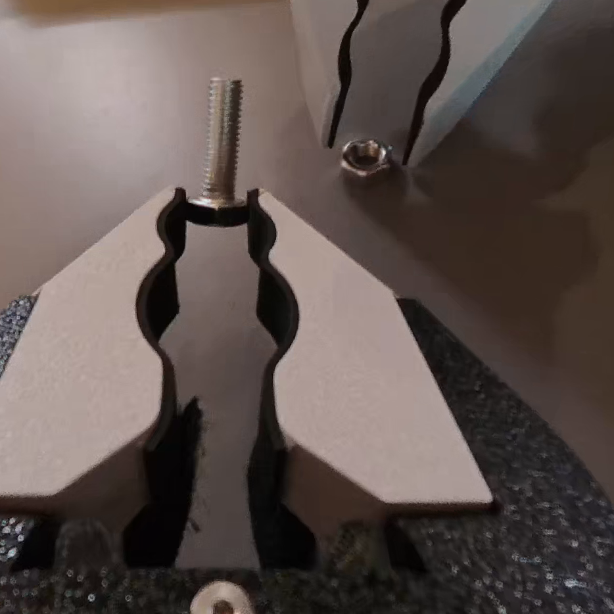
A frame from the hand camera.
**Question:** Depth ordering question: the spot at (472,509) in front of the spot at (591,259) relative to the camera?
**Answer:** Yes

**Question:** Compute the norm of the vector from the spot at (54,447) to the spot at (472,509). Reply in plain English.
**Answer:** Between the spot at (54,447) and the spot at (472,509), the distance is 52 mm.

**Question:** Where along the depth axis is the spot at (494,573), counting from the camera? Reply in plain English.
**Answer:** Looking through the camera, the spot at (494,573) is about 65 mm away.

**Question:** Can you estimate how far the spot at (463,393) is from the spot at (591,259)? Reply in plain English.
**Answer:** From the spot at (591,259) to the spot at (463,393) it is 112 mm.

